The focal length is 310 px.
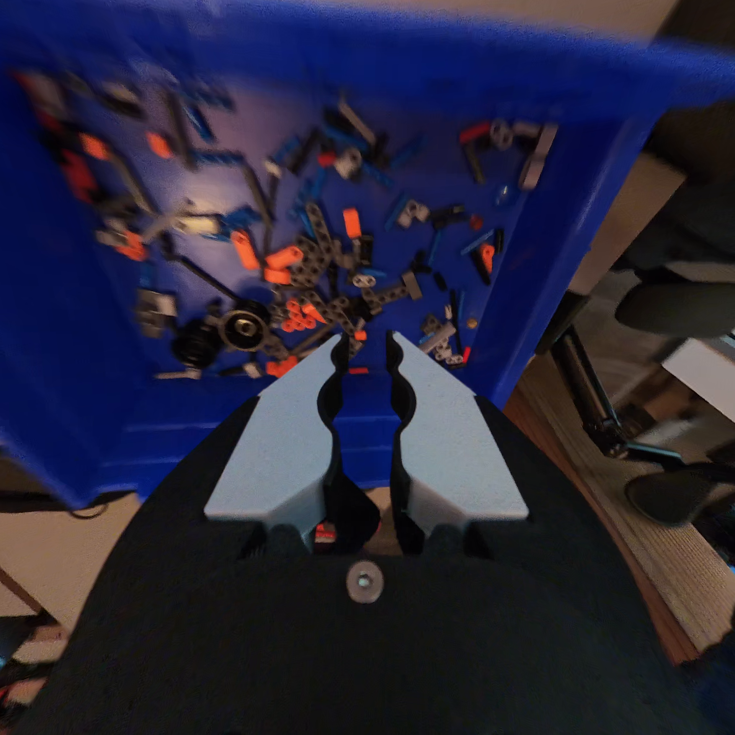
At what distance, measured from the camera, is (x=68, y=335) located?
0.553 ft

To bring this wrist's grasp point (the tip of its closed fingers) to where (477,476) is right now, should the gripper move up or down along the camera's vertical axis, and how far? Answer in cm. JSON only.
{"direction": "down", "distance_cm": 4.0}

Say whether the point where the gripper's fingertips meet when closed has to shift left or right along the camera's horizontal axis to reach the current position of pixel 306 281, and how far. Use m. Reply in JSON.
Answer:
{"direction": "left", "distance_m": 0.041}

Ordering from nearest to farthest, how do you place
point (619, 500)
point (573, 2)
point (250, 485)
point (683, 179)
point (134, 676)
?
point (134, 676), point (250, 485), point (573, 2), point (683, 179), point (619, 500)

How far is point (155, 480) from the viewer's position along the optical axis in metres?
0.19

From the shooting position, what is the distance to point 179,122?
15.1 cm

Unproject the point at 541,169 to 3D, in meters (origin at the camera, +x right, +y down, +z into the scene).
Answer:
(0.101, -0.115, 0.178)

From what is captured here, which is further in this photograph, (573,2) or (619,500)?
(619,500)

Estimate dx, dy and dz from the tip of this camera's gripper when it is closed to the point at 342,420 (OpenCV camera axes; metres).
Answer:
(-0.019, 0.056, 0.086)

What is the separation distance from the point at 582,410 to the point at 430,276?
22.8 centimetres

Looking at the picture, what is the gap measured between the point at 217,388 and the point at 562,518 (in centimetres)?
24.4

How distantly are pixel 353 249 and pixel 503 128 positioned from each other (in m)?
0.10

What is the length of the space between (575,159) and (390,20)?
0.14 meters

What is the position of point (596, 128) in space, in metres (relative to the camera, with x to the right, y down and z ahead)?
(0.110, -0.115, 0.148)

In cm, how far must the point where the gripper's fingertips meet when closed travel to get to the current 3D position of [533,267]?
12.1

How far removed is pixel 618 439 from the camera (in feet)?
1.01

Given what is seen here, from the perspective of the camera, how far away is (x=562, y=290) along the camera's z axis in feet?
0.61

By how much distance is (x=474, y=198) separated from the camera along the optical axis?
0.630 ft

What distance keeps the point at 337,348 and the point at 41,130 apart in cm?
17.8

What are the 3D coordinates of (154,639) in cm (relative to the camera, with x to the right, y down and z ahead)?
(-3.0, 3.8, 4.3)

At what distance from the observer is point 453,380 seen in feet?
0.33

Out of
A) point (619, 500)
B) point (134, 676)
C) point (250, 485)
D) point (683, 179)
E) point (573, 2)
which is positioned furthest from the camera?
point (619, 500)

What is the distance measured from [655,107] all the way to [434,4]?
0.11m

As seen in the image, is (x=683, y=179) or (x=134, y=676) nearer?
(x=134, y=676)

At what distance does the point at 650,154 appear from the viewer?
187mm

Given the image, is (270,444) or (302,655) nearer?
(302,655)

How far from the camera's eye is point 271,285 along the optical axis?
0.21 m
